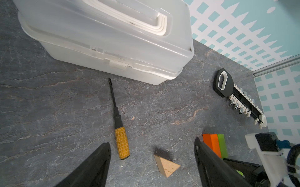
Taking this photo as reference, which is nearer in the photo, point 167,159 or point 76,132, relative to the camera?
point 76,132

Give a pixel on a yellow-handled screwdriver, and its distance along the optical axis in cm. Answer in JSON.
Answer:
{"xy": [121, 142], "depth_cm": 20.3}

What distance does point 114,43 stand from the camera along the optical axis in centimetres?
15.9

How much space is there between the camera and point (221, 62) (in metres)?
0.505

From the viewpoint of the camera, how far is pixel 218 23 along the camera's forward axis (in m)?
0.423

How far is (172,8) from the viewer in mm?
199

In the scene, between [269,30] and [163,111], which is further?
[269,30]

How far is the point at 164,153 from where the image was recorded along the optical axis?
25.6 centimetres

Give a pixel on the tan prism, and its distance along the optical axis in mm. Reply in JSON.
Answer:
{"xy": [166, 164], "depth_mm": 221}

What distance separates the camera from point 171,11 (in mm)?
196

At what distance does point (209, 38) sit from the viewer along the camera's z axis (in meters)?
0.486

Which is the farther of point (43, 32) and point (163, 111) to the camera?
point (163, 111)

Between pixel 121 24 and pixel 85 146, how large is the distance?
20.4cm

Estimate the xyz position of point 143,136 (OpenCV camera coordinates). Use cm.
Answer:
(-1.8, 10.0, 24.4)

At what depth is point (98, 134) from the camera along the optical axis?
0.678 ft

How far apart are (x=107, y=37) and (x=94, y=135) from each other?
0.552 feet

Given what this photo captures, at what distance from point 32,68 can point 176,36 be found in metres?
0.262

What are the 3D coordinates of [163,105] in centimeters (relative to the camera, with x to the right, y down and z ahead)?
(3.3, 3.7, 29.2)

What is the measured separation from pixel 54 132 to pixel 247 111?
0.615 metres
